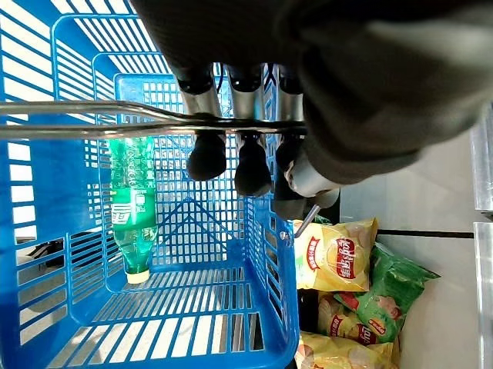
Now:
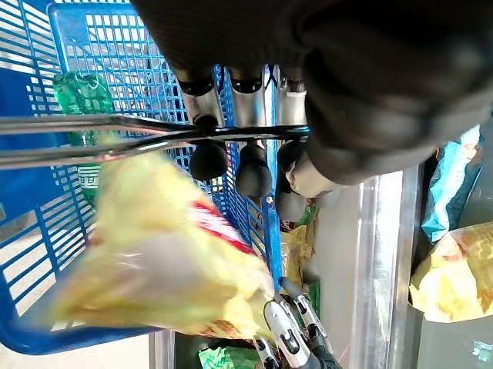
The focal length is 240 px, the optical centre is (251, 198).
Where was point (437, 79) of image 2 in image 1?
on the gripper
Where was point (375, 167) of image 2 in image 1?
on the gripper
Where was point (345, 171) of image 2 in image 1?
on the gripper
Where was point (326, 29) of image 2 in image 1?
on the gripper
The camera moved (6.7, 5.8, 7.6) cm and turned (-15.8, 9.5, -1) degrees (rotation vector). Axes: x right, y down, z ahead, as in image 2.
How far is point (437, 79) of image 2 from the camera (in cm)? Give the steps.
Same point in image 1: it moves with the camera, so can't triangulate
Depth ≈ 4.4 cm
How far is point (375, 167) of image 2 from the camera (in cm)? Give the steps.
Same point in image 1: it moves with the camera, so can't triangulate
Depth ≈ 6.9 cm
